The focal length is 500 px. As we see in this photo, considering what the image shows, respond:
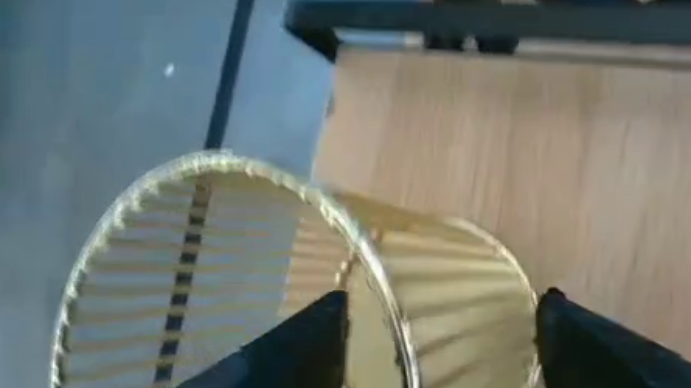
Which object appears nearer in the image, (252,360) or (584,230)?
(252,360)

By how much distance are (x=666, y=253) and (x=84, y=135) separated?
2086mm

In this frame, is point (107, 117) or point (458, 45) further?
point (107, 117)

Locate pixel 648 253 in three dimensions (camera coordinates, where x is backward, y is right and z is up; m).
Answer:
(-0.146, 0.094, -0.018)

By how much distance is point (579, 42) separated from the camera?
159 mm

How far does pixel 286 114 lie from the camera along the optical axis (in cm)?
144.3

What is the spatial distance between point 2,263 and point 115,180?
673mm

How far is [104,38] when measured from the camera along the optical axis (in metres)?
1.979

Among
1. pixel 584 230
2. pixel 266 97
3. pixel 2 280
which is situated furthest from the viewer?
pixel 2 280

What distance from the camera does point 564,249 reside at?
161 mm

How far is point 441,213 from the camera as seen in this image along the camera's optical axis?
0.189m

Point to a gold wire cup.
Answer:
[441, 334]

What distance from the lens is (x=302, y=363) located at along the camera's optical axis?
0.072m

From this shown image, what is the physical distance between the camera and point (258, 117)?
149.8 cm

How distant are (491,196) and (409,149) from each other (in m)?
0.041

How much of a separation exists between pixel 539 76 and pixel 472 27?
0.030 meters

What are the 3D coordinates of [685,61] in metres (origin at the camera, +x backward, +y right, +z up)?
(-0.155, 0.111, 0.044)

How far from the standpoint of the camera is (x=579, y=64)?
0.553ft
